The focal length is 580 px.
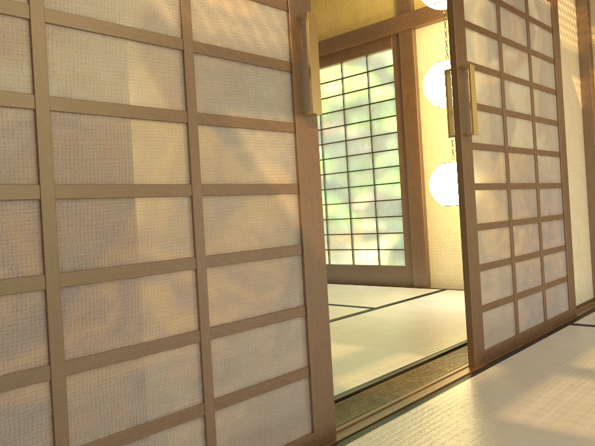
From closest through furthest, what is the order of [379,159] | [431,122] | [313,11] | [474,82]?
[474,82] < [431,122] < [379,159] < [313,11]

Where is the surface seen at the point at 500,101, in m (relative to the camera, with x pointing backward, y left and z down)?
(-2.79, -0.98, -0.59)

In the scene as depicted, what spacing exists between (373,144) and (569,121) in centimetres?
187

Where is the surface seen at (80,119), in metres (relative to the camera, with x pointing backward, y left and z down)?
(-1.22, 0.46, -0.22)

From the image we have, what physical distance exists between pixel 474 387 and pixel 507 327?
2.14 ft

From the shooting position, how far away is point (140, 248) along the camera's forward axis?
1317 mm

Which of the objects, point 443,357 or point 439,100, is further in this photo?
point 439,100

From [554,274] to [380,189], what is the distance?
2261 mm

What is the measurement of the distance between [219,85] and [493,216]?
165 cm

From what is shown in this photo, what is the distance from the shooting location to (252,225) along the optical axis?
1.57m

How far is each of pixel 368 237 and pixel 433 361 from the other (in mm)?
2848

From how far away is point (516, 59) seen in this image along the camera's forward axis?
295 centimetres

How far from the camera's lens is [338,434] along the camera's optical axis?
1.82 meters

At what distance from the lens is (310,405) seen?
1.72 meters

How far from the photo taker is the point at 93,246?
1.23 meters

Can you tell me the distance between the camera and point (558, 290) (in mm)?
3268

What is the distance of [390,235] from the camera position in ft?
17.2

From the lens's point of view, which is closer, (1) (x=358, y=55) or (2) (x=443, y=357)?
(2) (x=443, y=357)

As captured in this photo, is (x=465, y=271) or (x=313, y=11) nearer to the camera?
(x=465, y=271)

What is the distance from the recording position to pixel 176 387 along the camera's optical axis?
1.38 m

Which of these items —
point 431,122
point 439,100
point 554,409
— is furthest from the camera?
point 431,122

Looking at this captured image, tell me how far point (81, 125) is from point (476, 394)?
165 cm

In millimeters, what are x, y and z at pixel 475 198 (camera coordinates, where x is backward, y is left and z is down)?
(-2534, -780, -109)
